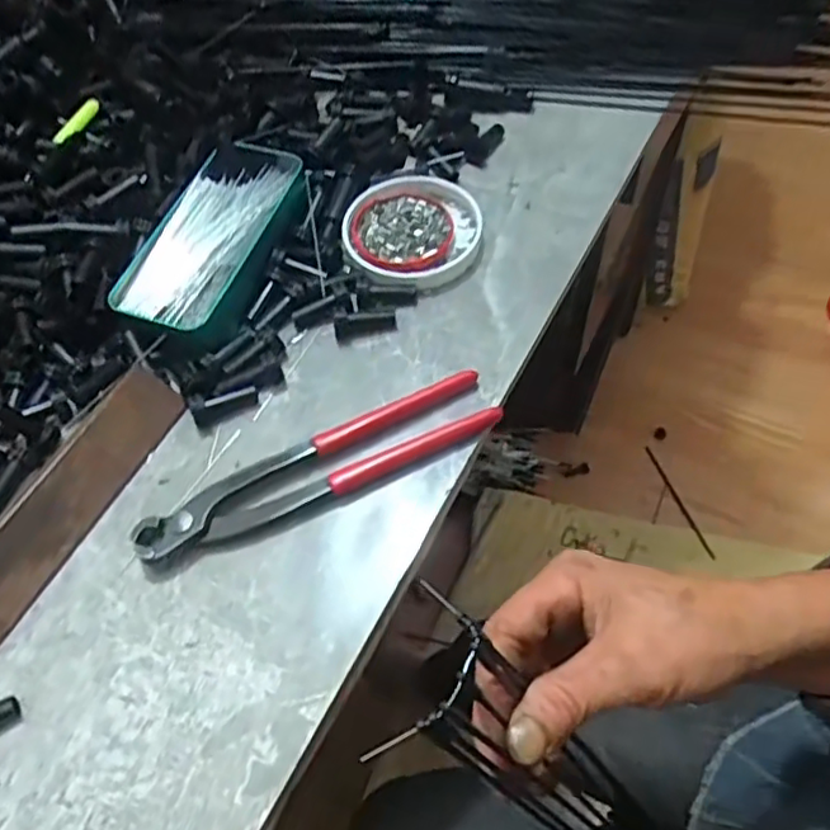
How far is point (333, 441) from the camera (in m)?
0.385
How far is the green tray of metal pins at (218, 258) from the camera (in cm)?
46.1
